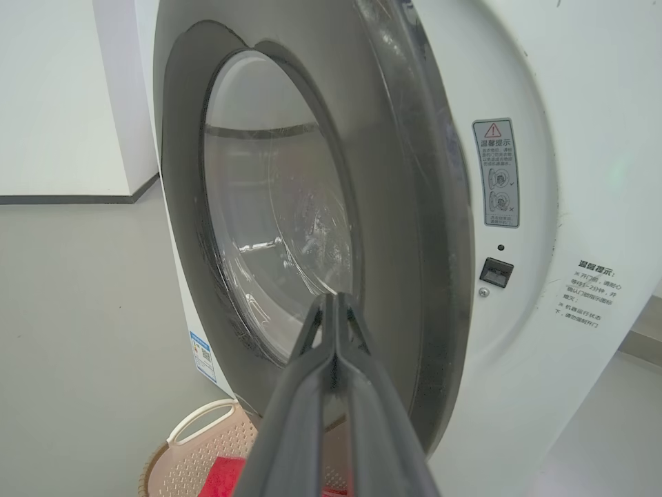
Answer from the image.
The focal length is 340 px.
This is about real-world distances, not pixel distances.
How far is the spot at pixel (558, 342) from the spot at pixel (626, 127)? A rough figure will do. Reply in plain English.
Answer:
The real-world distance between the spot at pixel (558, 342) and the spot at pixel (626, 127) is approximately 0.16 m.
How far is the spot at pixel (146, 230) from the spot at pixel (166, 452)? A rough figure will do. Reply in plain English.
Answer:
The real-world distance between the spot at pixel (146, 230) and the spot at pixel (166, 452) is approximately 1.05 m.
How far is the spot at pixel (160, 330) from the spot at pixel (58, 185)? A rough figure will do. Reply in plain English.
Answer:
The real-world distance between the spot at pixel (160, 330) and the spot at pixel (58, 185) is approximately 0.90 m.
